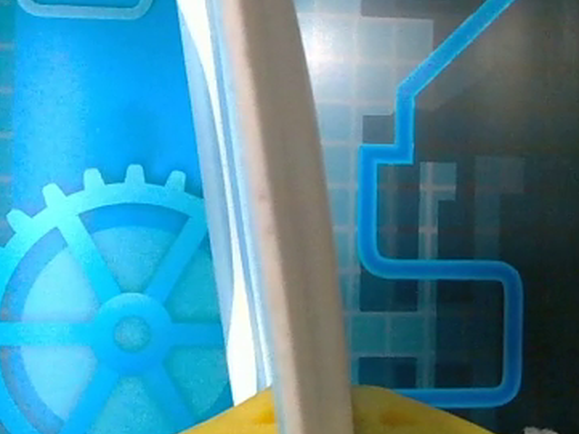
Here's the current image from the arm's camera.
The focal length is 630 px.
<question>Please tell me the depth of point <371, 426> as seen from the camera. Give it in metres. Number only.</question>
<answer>0.077</answer>
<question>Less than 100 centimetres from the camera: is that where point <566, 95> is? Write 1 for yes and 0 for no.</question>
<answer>1</answer>
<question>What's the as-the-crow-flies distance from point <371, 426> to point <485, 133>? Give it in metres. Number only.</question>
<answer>0.514</answer>
